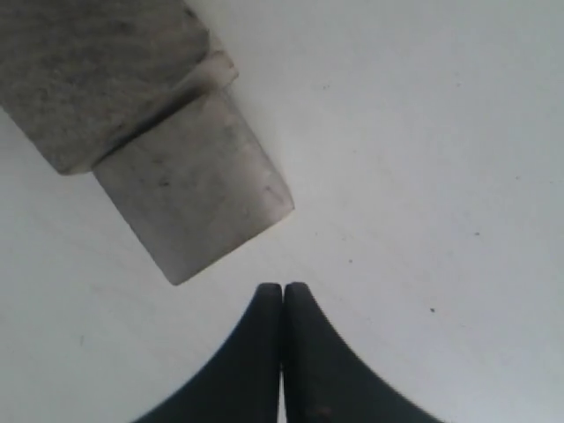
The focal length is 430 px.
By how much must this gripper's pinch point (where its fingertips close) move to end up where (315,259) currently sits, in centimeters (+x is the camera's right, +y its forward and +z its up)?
(1.3, 3.3, 0.9)

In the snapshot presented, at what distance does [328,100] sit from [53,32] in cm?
8.3

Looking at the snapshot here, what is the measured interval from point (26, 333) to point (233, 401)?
127 millimetres

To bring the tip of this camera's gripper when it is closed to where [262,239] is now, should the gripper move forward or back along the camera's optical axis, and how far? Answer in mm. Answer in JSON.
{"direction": "forward", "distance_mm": 32}

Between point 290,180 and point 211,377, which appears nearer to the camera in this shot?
point 211,377

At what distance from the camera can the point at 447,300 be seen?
155 mm

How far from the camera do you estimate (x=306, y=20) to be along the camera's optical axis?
143 millimetres

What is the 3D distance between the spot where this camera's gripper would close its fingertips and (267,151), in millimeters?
54

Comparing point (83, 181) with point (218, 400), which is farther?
point (83, 181)

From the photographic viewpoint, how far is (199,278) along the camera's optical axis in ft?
0.506

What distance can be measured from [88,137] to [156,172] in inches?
0.69

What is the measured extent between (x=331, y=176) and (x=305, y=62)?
39 millimetres

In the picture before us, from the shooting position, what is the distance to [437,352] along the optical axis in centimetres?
15.7

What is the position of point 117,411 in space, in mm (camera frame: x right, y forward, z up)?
(-60, 161, -80)

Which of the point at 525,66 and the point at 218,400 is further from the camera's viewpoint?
the point at 525,66

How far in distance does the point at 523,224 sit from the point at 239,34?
116 mm

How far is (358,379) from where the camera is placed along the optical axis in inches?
2.87

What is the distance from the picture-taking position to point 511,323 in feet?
0.511

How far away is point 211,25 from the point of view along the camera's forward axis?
143mm

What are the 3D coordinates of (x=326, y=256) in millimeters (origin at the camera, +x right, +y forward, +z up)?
(16, 153, -22)

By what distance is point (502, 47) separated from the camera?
144mm

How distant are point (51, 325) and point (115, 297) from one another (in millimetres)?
26

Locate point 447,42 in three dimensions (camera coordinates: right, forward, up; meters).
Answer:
(0.055, 0.144, 0.050)

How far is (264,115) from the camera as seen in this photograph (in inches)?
5.77

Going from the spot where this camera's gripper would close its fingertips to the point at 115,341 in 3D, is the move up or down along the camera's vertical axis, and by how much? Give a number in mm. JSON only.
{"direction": "down", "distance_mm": 21}
